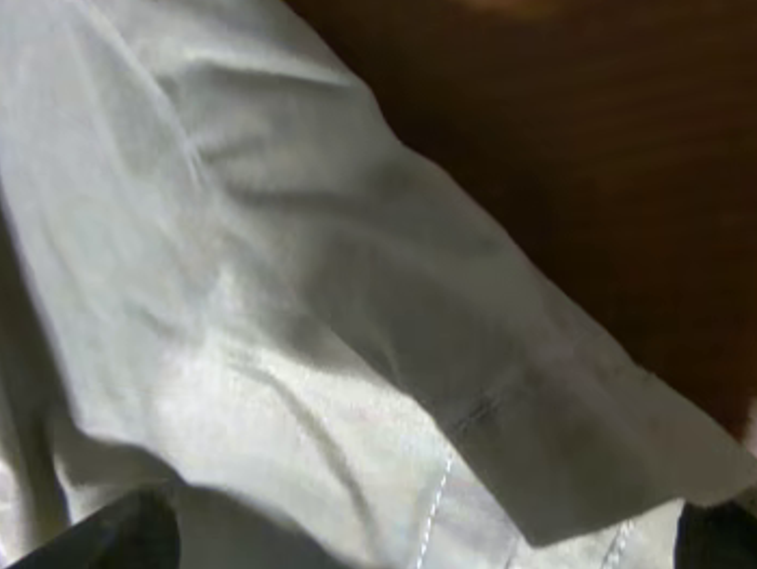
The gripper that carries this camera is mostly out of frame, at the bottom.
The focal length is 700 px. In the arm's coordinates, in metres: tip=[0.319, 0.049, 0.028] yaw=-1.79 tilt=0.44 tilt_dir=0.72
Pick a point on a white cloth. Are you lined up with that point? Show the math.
White cloth: at (120, 273)
Where the gripper would land: (502, 439)
Offset right in the picture ≈ -0.087 m
Offset up in the picture ≈ 0.027 m
Picture right, in the arm's axes = (cos(yaw), sin(yaw)) = (cos(-1.79), sin(-1.79)) = (-0.217, -0.976)
Picture up, in the arm's axes = (-sin(yaw), cos(yaw)) = (0.976, -0.217)
Move = offset right · picture right + offset up · picture up = -0.087 · (-0.217, -0.976) + 0.027 · (0.976, -0.217) = (0.045, 0.079) m
New position = tip + move = (0.319, 0.049) + (0.045, 0.079) = (0.364, 0.128) m
Length of the move = √(0.045² + 0.079²) = 0.091 m
Lined up (within 0.02 m)? 0.091 ≥ 0.02, so no
